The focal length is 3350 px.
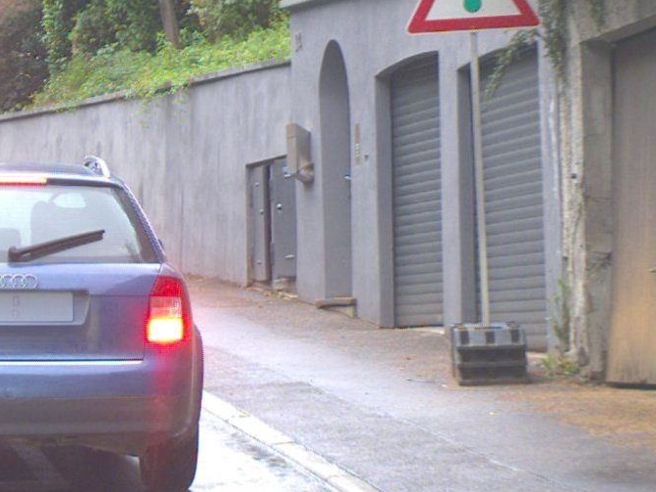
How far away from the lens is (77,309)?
13486mm

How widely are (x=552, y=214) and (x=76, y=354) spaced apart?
936 cm

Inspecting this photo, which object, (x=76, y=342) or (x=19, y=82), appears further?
(x=19, y=82)

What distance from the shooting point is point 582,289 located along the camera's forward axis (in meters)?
20.9

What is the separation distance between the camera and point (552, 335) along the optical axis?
73.7ft

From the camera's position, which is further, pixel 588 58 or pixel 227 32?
pixel 227 32

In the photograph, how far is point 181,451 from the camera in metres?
13.7

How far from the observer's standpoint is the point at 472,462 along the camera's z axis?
51.9 ft

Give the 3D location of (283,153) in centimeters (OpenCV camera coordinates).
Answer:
(-42, -87, 3140)

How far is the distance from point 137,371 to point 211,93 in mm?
20917

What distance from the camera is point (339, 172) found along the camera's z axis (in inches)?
1132

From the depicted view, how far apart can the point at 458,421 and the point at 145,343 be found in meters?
4.53

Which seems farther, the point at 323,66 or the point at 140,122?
the point at 140,122

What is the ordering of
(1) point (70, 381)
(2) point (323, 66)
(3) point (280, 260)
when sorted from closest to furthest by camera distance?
(1) point (70, 381), (2) point (323, 66), (3) point (280, 260)

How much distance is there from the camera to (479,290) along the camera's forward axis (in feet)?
78.7

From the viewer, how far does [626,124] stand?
66.9 feet

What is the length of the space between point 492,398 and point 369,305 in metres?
8.03

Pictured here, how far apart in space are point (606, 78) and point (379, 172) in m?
6.81

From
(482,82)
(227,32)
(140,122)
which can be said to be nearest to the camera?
(482,82)

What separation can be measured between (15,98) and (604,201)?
26.6 meters

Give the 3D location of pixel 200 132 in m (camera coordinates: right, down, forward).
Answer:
(-1.33, -1.18, 35.15)

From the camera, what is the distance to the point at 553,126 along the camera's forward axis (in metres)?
22.4

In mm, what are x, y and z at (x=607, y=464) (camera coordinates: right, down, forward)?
(1279, 995, 15479)
